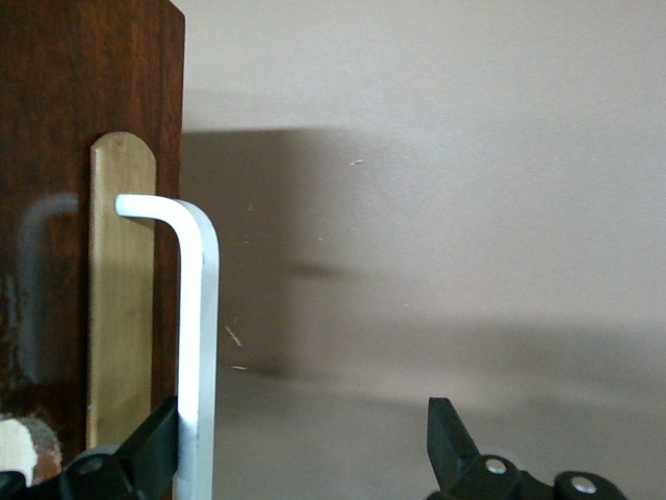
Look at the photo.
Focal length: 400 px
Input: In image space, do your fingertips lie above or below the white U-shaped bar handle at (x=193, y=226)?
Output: The fingertips appear below the white U-shaped bar handle at (x=193, y=226) in the picture.
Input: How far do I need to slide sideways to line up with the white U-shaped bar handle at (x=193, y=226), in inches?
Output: Around 1.4 inches left.
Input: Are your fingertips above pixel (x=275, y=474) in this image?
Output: Yes.
